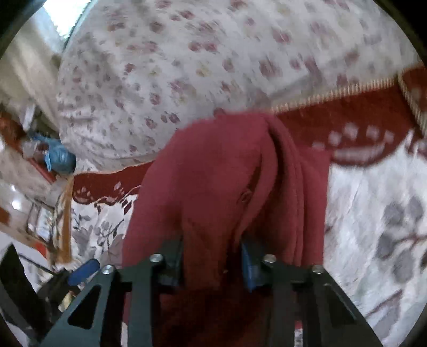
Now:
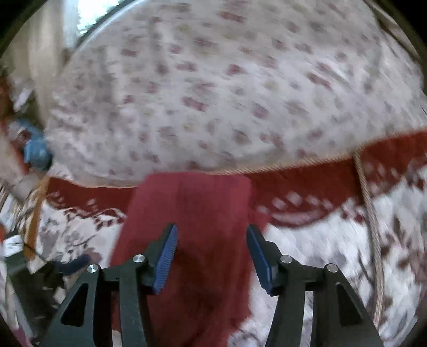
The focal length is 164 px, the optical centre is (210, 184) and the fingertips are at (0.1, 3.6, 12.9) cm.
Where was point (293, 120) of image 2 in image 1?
[321, 41]
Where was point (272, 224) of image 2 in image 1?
[337, 163]
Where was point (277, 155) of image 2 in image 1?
[316, 83]
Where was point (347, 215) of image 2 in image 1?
[411, 150]
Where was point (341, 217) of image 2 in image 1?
[407, 152]
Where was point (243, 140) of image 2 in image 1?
[271, 70]
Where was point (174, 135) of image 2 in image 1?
[188, 85]
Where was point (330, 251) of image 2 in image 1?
[406, 194]
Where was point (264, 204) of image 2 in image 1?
[320, 140]
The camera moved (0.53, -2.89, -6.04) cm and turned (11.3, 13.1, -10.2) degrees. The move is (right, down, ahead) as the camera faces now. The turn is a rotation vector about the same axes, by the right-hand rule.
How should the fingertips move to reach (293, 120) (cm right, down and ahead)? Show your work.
Same point in image 1: (321, 41)
Lens distortion: too large to triangulate
Estimated depth ≈ 25.3 cm
Right of the camera ≈ 14.9 cm
Down from the camera ≈ -11.5 cm
From the fingertips = (right, down, depth) − fingertips = (14.9, -11.5, 25.3) − (0.1, 3.6, 12.9) = (14.8, -15.1, 12.4) cm
If I closed now, would that point be between the fingertips? no
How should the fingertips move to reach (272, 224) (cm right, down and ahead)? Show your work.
Same point in image 1: (337, 163)
Lens distortion: too large to triangulate
Estimated depth ≈ 21.9 cm
Right of the camera ≈ 8.9 cm
Down from the camera ≈ 5.7 cm
From the fingertips = (right, down, depth) − fingertips = (8.9, 5.7, 21.9) − (0.1, 3.6, 12.9) = (8.8, 2.1, 9.0) cm
If I closed now, would that point be between the fingertips? no
